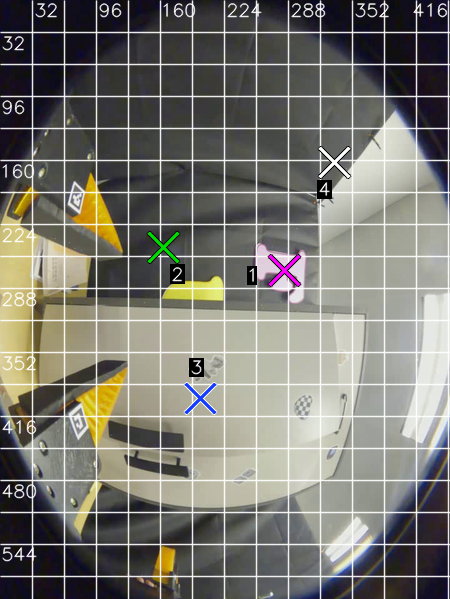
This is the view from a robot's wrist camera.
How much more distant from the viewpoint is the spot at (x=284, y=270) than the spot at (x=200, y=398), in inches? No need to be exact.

27 in

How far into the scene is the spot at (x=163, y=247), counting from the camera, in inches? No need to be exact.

32 in

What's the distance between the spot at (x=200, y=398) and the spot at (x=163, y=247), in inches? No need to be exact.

28 in

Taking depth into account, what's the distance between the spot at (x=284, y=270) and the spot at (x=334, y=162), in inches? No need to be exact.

27 in

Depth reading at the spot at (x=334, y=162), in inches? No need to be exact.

27 in

